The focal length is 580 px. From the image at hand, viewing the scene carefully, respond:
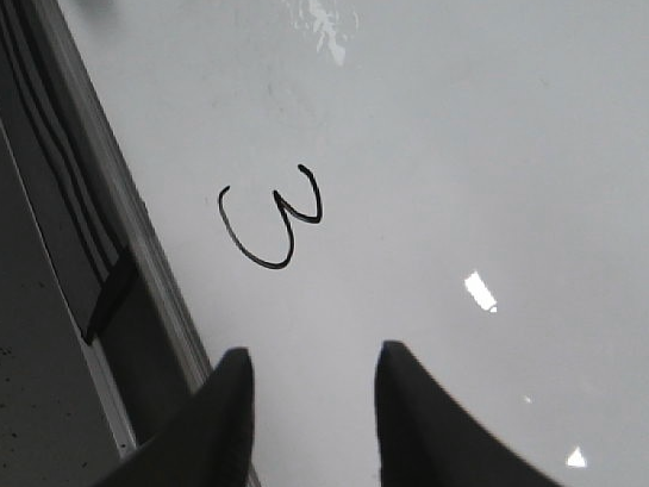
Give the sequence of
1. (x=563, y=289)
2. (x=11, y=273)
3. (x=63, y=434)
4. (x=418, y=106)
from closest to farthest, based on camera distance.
(x=563, y=289) < (x=418, y=106) < (x=63, y=434) < (x=11, y=273)

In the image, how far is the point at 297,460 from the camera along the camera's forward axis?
0.342 metres

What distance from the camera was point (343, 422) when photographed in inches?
13.10

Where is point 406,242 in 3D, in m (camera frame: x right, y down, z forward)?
(0.046, -0.001, 0.324)

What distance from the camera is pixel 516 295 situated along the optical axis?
303mm

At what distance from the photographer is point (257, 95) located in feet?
1.188

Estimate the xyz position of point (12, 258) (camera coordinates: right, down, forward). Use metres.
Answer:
(-0.606, 0.030, 1.140)

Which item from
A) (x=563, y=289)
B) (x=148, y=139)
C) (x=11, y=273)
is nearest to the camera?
(x=563, y=289)

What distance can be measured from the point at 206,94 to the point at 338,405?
0.211 metres

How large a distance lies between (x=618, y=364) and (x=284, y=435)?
184 mm

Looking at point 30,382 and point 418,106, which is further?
point 30,382

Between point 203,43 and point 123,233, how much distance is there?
137 mm

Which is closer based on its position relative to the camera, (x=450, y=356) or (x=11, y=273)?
(x=450, y=356)

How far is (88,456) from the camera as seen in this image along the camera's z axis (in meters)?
1.051

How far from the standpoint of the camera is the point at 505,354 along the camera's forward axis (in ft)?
0.995

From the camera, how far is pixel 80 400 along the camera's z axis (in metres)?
1.082

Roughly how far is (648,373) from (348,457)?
0.160m

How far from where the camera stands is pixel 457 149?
317mm

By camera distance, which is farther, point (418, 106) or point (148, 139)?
point (148, 139)

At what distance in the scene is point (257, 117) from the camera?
1.186ft

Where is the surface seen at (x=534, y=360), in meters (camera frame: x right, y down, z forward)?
(0.106, 0.059, 0.299)

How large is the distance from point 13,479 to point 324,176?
928 mm

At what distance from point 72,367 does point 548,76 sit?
3.414ft
